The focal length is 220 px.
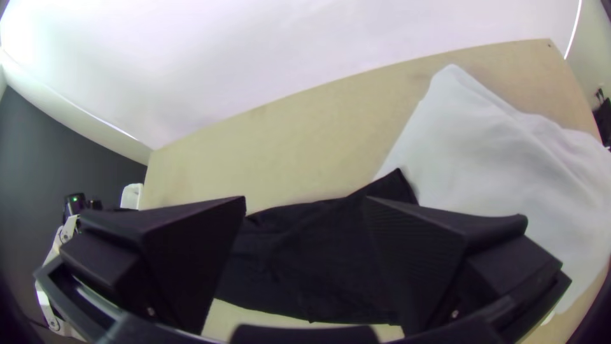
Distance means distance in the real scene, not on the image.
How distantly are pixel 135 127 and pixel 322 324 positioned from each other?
105.3 centimetres

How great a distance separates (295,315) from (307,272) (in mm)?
77

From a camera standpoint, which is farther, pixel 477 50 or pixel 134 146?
pixel 134 146

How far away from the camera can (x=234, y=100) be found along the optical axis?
2.014 feet

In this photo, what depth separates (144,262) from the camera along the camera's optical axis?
42mm

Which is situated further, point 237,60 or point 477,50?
point 237,60

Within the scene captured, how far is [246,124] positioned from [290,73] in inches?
6.73

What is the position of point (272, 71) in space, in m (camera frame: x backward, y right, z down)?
(-0.504, -0.082, -0.180)

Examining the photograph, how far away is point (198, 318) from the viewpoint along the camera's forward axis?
60 mm

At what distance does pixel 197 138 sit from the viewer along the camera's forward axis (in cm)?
52.9

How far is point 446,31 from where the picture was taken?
342 mm

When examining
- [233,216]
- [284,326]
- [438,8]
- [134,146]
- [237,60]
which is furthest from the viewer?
[134,146]

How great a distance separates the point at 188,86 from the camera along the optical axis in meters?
0.551

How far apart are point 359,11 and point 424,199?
0.345 m

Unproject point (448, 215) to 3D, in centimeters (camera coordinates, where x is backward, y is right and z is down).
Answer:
(-6.0, 4.8, 2.4)

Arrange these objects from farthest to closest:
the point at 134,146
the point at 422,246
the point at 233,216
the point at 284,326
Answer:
the point at 134,146, the point at 284,326, the point at 233,216, the point at 422,246

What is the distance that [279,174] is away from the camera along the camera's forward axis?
0.345 metres

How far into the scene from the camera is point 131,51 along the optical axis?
398 millimetres

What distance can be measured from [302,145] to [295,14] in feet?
0.818

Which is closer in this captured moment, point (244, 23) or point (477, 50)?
point (477, 50)

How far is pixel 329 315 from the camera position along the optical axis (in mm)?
216

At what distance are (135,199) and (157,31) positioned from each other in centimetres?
91.5

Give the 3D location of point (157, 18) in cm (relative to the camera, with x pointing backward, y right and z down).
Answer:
(-33.0, -32.2, -27.7)
